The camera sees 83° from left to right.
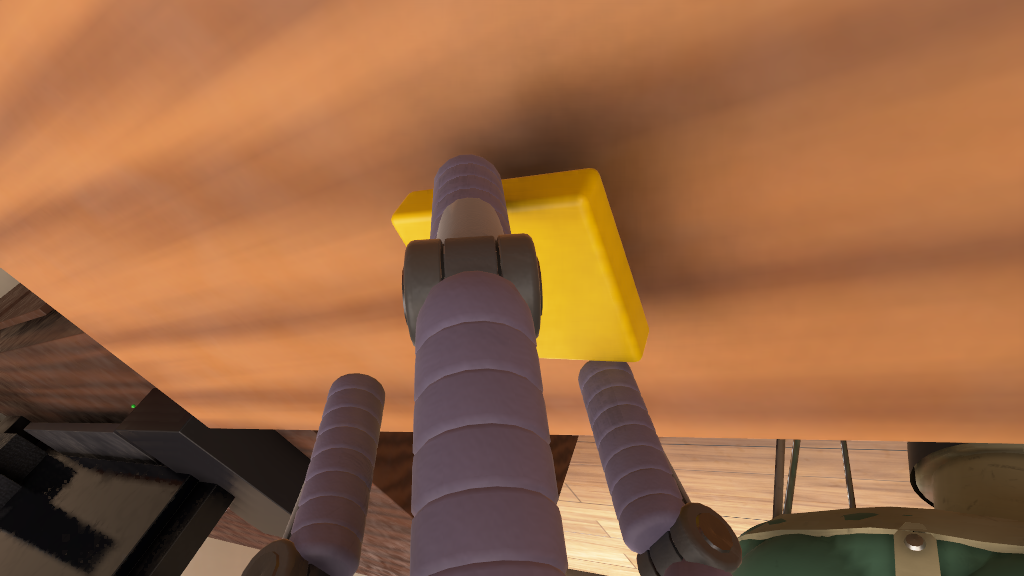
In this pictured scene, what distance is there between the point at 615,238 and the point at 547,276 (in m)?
0.02

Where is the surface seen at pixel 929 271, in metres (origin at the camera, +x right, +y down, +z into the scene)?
(0.092, -0.004, 0.129)

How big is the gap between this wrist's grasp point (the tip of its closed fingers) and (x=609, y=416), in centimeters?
3.3

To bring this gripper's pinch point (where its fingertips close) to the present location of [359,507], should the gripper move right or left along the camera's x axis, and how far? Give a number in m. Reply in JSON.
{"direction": "left", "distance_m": 0.023}

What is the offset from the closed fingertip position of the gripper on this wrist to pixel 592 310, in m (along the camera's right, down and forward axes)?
(0.026, -0.010, 0.001)

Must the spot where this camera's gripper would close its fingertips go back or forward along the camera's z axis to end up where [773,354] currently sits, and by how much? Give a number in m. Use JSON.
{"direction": "forward", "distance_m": 0.032}

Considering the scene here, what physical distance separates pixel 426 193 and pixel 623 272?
0.05 meters

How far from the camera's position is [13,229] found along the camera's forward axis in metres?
0.29

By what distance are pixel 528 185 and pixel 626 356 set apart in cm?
4.8

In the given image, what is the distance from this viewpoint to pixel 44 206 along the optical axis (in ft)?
0.85

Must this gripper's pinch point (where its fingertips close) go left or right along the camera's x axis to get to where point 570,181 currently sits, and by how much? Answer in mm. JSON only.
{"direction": "right", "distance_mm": 19}

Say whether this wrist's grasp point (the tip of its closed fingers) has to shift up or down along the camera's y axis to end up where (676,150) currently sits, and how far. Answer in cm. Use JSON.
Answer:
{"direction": "up", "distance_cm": 4.5}

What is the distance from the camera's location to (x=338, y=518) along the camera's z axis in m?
0.11

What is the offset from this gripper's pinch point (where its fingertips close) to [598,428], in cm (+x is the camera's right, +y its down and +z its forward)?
(2.7, 1.7, 0.1)

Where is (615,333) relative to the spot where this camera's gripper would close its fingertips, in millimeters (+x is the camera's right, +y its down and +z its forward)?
(31, -4, 4)

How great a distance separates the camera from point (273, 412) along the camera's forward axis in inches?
13.47

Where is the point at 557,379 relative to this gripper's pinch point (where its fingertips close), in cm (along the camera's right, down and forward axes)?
(2.4, 1.8, 8.0)

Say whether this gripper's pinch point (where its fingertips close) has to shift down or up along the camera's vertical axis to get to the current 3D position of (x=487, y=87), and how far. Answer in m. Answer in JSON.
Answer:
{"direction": "up", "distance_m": 0.061}

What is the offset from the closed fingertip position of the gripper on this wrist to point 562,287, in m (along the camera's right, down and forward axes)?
(0.019, -0.015, -0.001)

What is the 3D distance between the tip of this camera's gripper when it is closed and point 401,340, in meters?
0.11
